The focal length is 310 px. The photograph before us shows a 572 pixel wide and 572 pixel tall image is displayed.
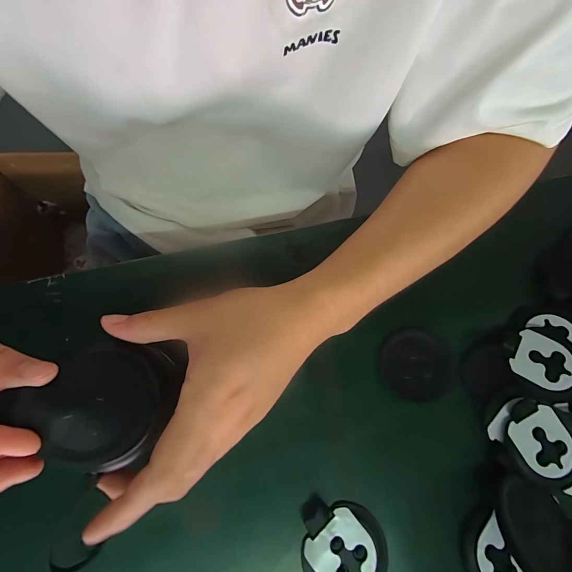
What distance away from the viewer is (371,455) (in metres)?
0.239

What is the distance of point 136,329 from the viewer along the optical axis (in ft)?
0.611

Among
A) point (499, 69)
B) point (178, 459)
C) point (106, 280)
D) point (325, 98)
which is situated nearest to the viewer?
point (178, 459)

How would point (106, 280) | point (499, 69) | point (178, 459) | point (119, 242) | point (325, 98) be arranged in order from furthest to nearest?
point (119, 242) → point (106, 280) → point (325, 98) → point (499, 69) → point (178, 459)

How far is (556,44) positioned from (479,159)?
6.9cm

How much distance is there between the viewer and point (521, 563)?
0.651 feet

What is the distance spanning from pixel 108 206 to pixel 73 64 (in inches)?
7.36

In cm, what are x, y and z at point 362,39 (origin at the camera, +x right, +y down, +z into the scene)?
(4.8, -15.5, 19.2)

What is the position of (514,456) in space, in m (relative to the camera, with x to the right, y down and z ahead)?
(0.177, 0.132, 0.236)

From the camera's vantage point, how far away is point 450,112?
21.3 centimetres

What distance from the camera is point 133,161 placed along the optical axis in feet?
1.023

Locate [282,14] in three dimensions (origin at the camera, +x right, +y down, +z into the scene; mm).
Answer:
(-2, -155, 174)

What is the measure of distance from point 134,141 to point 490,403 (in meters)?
0.396

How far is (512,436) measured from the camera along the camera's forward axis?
0.238 m

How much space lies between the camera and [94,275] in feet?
0.844

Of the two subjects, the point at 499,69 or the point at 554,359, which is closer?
the point at 499,69

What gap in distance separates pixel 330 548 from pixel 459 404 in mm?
146

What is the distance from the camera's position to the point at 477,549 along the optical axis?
0.730 feet

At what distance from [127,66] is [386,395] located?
307 millimetres

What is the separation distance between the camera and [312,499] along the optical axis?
0.225 m

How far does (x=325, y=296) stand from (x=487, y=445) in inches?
7.26
